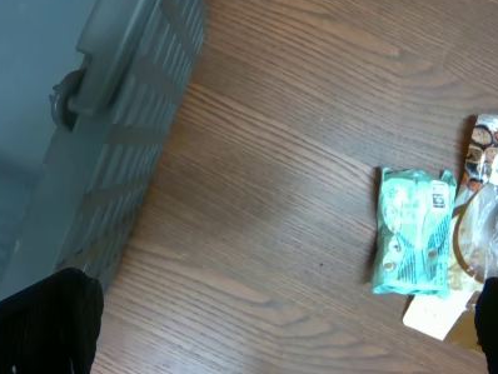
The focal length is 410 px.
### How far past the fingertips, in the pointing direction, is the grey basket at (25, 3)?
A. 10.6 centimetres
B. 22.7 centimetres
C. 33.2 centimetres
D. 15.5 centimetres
C

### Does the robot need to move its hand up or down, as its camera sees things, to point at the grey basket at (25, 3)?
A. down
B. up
B

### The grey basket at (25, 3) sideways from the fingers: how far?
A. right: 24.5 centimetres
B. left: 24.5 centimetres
B

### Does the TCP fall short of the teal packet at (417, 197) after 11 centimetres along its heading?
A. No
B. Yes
B

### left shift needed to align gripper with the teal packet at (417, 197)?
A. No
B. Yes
A

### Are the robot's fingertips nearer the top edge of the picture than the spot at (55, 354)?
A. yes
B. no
A

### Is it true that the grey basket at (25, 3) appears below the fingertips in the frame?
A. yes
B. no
B

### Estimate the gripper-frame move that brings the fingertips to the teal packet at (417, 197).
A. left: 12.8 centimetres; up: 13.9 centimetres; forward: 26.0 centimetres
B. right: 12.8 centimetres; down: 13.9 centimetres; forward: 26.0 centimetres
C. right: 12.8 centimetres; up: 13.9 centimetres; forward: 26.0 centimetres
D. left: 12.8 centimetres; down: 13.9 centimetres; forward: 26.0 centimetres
B

